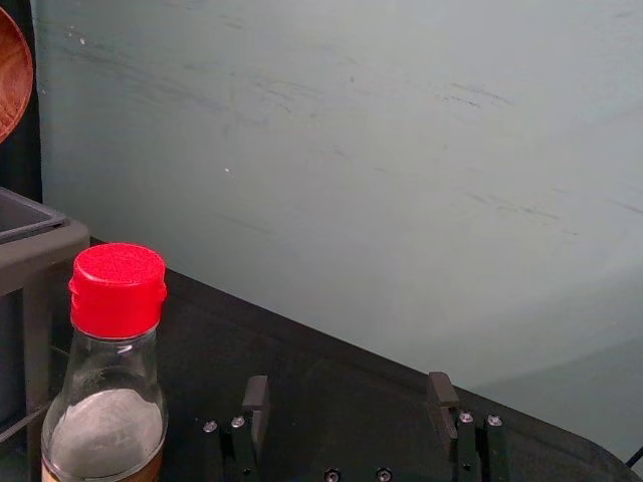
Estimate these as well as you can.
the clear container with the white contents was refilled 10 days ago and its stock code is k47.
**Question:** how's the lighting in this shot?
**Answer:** it's fairly dim and soft, with the lower part of the scene quite dark.

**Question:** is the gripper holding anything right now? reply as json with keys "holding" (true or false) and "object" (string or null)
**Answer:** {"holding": false, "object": null}

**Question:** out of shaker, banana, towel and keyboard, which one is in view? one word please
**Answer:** shaker

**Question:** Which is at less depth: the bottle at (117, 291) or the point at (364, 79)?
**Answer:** the bottle at (117, 291)

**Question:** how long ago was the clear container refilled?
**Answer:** 10 days ago

